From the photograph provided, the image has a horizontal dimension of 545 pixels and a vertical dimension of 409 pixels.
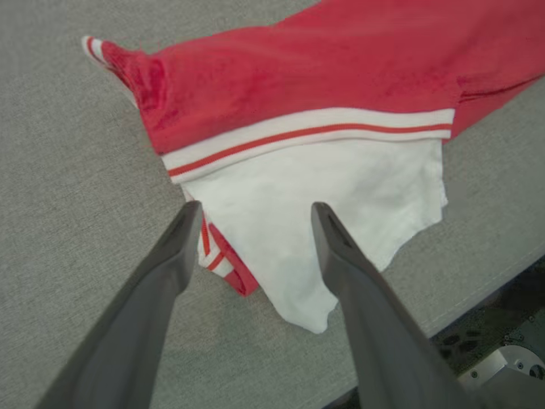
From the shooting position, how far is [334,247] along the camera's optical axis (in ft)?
0.28

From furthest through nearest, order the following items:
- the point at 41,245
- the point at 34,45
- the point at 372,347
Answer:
1. the point at 34,45
2. the point at 41,245
3. the point at 372,347

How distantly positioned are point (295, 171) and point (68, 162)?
5.77 inches

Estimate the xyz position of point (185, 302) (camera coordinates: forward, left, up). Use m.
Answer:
(0.164, 0.052, -0.059)

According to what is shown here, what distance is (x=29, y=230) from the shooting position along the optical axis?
0.16 meters

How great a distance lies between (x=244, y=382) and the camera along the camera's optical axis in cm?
16.5

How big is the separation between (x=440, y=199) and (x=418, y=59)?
89 millimetres

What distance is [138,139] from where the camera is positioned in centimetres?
17.3

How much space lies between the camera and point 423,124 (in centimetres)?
17.3

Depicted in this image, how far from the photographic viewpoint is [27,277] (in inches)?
6.11

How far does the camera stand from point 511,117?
20.3cm

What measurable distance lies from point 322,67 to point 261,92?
4.2cm

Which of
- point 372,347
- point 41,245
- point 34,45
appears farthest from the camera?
point 34,45

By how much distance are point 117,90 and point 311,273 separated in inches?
6.92

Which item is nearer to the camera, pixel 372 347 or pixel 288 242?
pixel 372 347

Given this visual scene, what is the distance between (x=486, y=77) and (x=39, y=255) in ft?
1.03

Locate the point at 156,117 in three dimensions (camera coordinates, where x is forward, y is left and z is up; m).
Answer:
(0.145, 0.063, 0.048)

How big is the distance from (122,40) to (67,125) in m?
0.07

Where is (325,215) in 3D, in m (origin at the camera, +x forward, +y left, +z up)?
(0.098, -0.018, -0.004)

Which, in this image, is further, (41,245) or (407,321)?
(41,245)

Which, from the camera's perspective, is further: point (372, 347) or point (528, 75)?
point (528, 75)

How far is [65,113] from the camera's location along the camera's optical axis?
6.82 inches

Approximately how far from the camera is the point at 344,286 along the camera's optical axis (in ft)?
0.27
